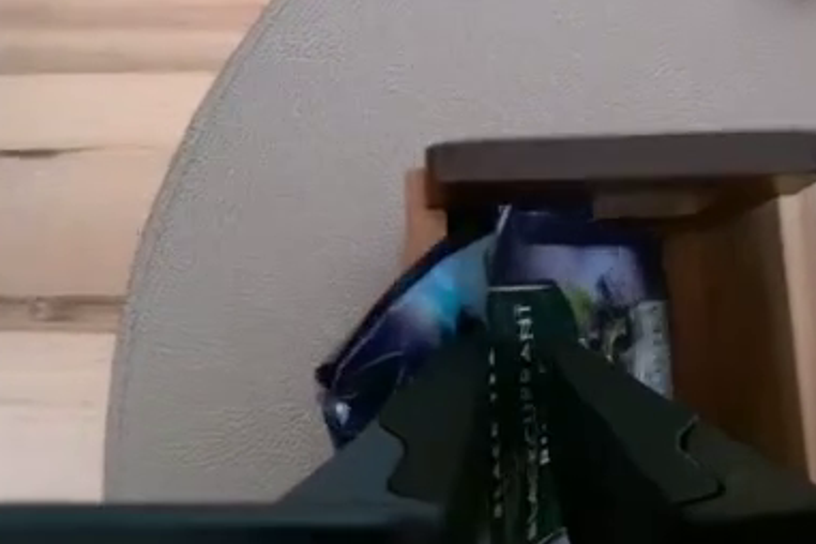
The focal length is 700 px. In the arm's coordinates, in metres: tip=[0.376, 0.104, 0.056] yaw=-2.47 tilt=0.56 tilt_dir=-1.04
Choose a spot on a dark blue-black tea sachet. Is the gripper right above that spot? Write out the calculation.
Dark blue-black tea sachet: pixel (517, 363)
Going straight down, the gripper lands at: (517, 371)
Gap right in the image ≈ -0.002 m
Gap up in the image ≈ 0.001 m
Image right, in the arm's axes = (cos(yaw), sin(yaw)) = (cos(-2.47), sin(-2.47)) = (-0.783, -0.622)
Image up, in the arm's axes = (-sin(yaw), cos(yaw)) = (0.622, -0.783)
Move = gap right · image right + gap up · image up = -0.002 · (-0.783, -0.622) + 0.001 · (0.622, -0.783) = (0.002, 0.000) m
Target = tip + move = (0.376, 0.104) + (0.002, 0.000) = (0.378, 0.104) m
Distance to move = √(0.002² + 0.000²) = 0.002 m
Lined up (within 0.02 m)? 0.002 < 0.02, so yes
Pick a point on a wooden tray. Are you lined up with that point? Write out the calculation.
Wooden tray: pixel (624, 163)
Going straight down, the gripper lands at: (517, 371)
Gap right in the image ≈ 0.014 m
Gap up in the image ≈ 0.030 m
Image right, in the arm's axes = (cos(yaw), sin(yaw)) = (cos(-2.47), sin(-2.47)) = (-0.783, -0.622)
Image up, in the arm's axes = (-sin(yaw), cos(yaw)) = (0.622, -0.783)
Move = gap right · image right + gap up · image up = 0.014 · (-0.783, -0.622) + 0.030 · (0.622, -0.783) = (0.008, -0.032) m
Target = tip + move = (0.376, 0.104) + (0.008, -0.032) = (0.384, 0.072) m
Distance to move = √(0.008² + (-0.032)²) = 0.033 m
Lined up (within 0.02 m)? 0.033 ≥ 0.02, so no
